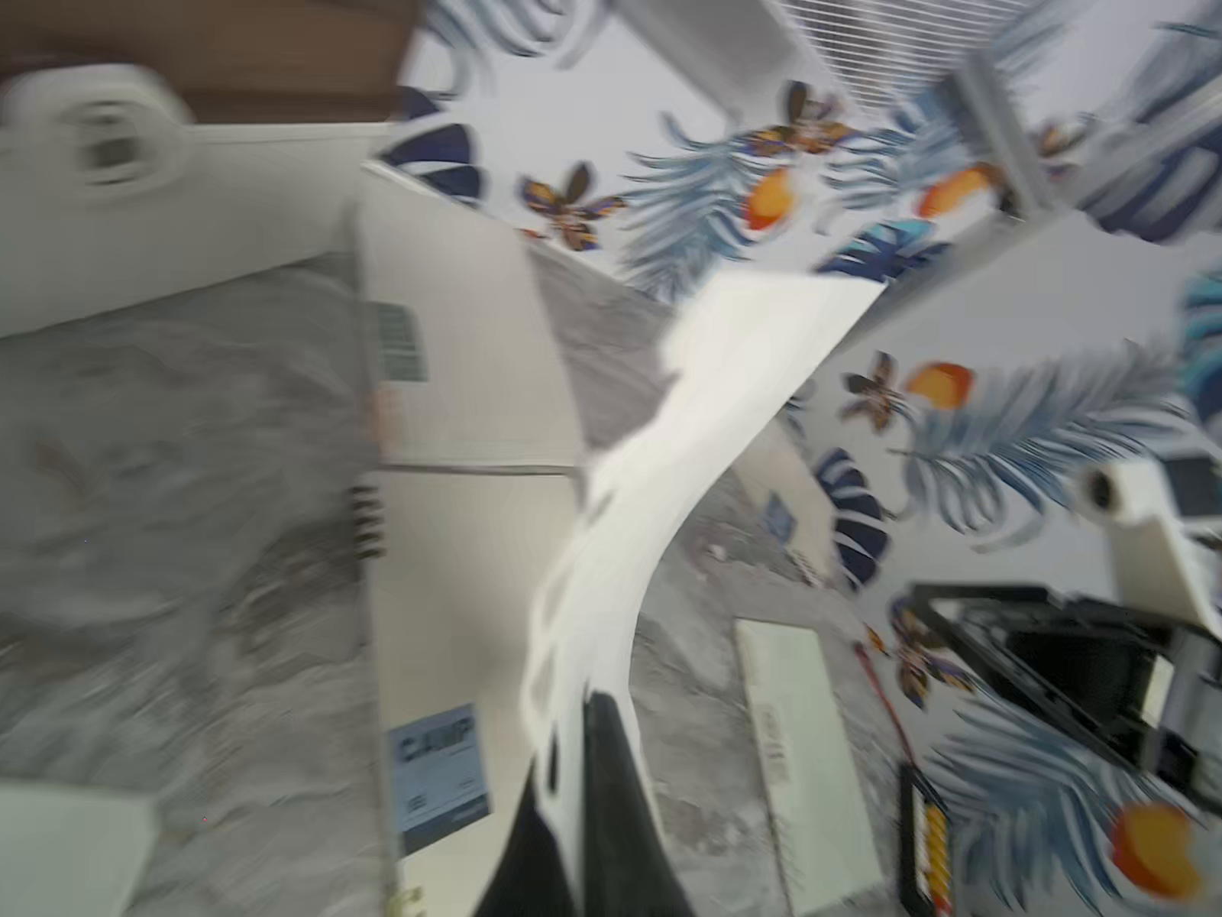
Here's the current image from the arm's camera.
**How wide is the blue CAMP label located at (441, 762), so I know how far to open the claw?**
~5.3 centimetres.

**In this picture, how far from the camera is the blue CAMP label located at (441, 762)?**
~29.3 centimetres.

